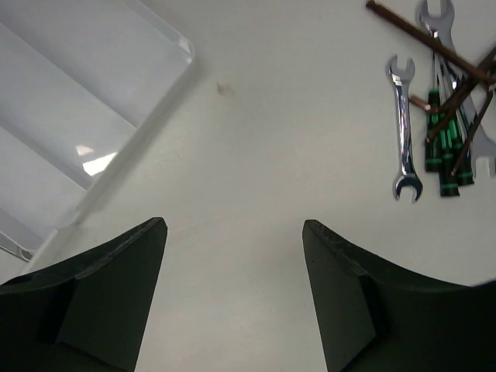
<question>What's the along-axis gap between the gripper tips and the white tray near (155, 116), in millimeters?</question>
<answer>About 182mm along the axis.</answer>
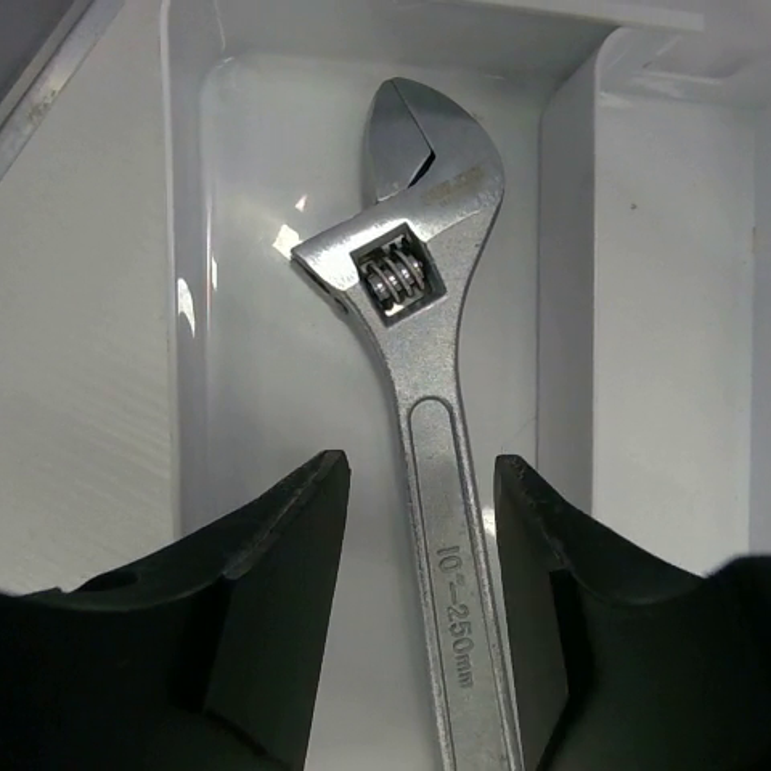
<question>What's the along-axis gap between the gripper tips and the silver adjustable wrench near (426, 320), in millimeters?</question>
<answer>About 52mm along the axis.</answer>
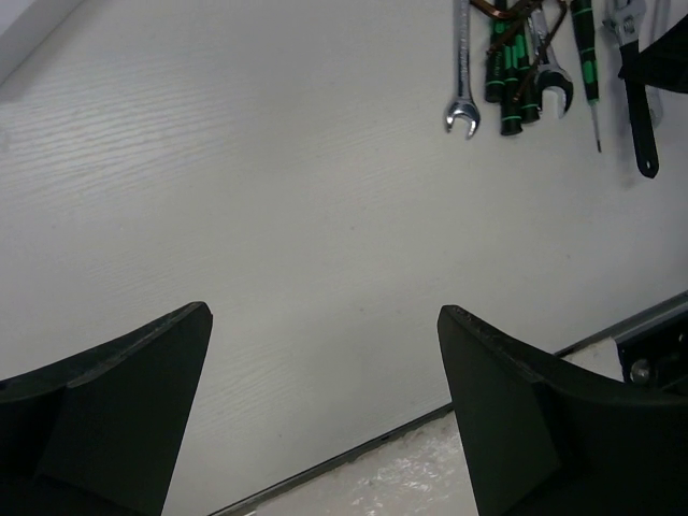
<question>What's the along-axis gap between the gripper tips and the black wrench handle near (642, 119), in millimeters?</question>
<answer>About 284mm along the axis.</answer>
